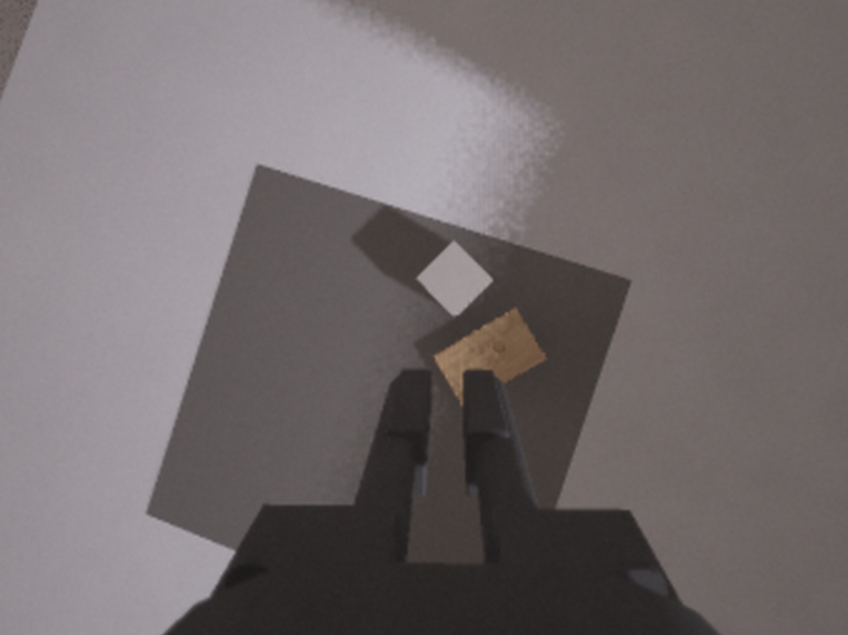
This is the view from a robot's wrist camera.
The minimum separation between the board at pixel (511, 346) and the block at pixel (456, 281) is 15 mm.
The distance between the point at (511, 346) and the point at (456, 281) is 57 mm.
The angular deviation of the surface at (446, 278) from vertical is 90°.
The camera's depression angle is 81°.
